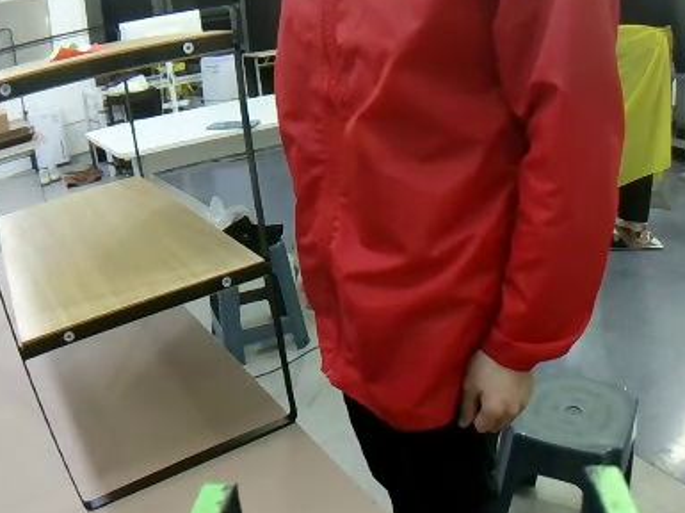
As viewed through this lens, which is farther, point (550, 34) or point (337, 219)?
point (337, 219)

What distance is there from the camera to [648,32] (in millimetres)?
2325

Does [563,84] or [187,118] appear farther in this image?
[187,118]

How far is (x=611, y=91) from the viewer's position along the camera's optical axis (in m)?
0.52

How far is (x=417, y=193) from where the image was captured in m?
0.61

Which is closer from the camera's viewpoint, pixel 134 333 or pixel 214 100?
pixel 134 333

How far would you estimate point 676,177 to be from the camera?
388.1 cm

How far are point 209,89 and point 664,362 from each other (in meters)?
4.45

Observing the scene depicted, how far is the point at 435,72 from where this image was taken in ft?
1.87

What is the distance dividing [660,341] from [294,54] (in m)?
1.91

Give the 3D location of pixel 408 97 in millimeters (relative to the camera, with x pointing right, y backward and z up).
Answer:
(59, -578, 147)

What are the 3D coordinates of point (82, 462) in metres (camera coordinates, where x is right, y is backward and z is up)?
(-0.243, -0.539, -0.185)

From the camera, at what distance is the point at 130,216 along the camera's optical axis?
0.66 metres

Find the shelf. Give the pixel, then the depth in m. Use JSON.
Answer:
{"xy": [111, 246], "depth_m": 0.583}

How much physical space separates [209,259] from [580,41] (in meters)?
0.36

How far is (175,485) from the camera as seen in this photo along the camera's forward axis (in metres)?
0.51

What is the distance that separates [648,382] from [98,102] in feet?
17.53

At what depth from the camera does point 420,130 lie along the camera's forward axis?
1.949ft
